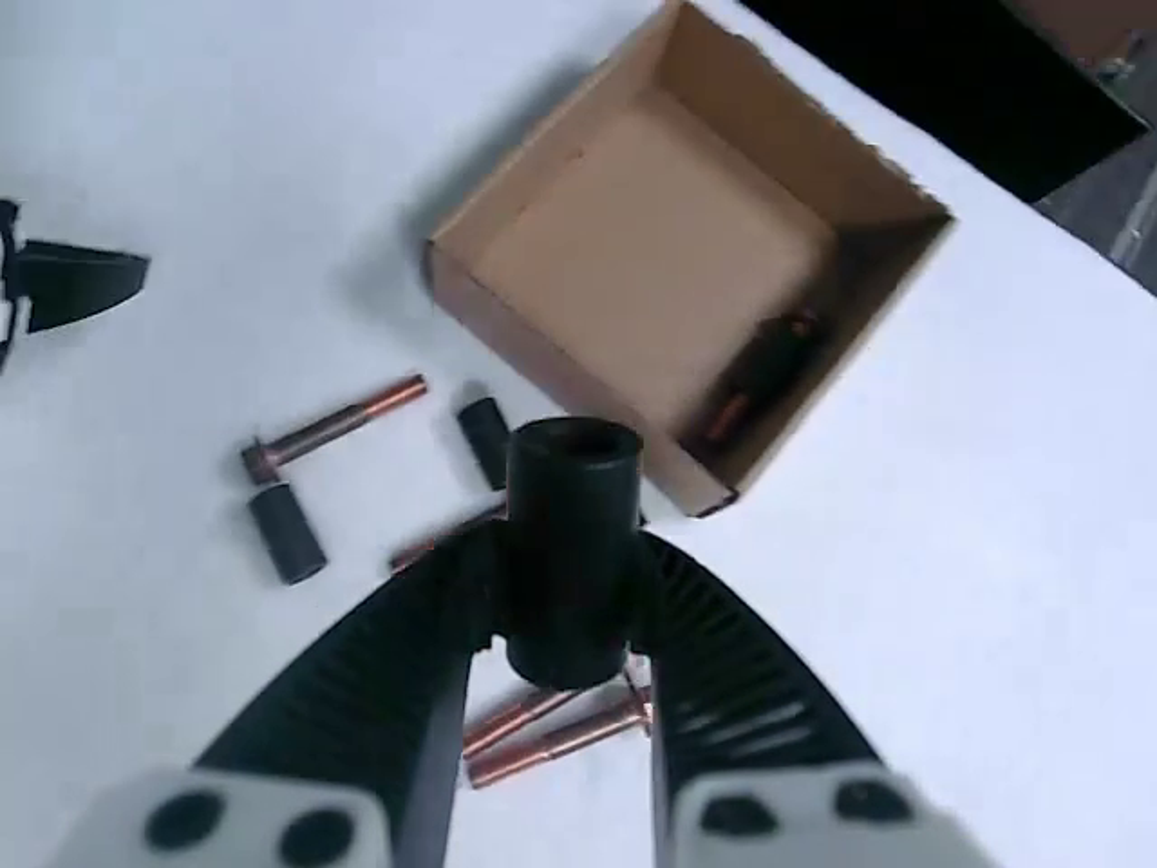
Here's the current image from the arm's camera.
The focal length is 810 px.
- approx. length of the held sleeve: 1.8 inches.
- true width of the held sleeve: 0.9 inches.
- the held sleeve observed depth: 4.7 inches.
